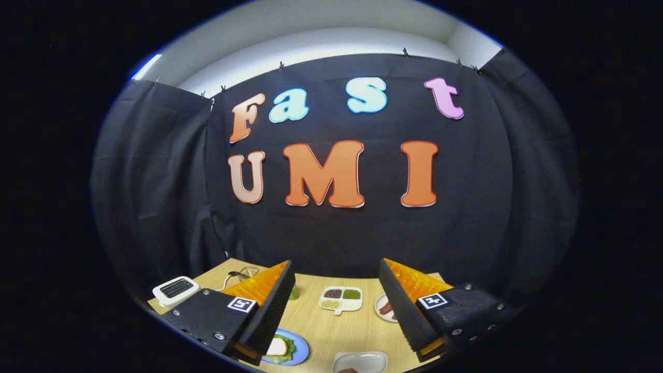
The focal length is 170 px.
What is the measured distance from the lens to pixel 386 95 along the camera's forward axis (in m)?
0.563

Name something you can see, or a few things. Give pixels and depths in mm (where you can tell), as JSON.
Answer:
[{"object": "pale shallow dish", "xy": [362, 360]}, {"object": "white toaster", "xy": [175, 290]}, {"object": "blue plate", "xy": [302, 350]}, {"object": "white divided tray", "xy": [341, 299], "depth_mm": 506}, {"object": "small wire basket", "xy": [247, 271]}, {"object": "round white plate", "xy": [384, 306], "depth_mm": 427}]

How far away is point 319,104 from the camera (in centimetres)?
64.5

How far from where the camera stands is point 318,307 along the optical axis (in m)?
0.469

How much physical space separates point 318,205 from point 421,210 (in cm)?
43.6

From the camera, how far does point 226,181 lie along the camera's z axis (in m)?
0.907

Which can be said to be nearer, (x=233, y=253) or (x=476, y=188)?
(x=476, y=188)

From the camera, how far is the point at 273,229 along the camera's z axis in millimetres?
849

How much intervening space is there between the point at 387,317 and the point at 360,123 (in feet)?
2.653

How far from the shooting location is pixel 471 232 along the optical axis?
570 millimetres

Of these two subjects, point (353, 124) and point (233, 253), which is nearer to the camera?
point (353, 124)

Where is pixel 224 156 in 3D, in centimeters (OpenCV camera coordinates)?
(-69.7, -26.7, 87.9)

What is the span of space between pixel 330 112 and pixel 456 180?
2.003 ft

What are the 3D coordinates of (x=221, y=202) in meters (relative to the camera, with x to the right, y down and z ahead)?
(-0.760, 0.073, 0.954)

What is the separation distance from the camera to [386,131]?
0.596 meters

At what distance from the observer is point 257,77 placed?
724 millimetres

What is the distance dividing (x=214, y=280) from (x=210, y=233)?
0.511m

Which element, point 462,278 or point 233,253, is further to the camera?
point 233,253
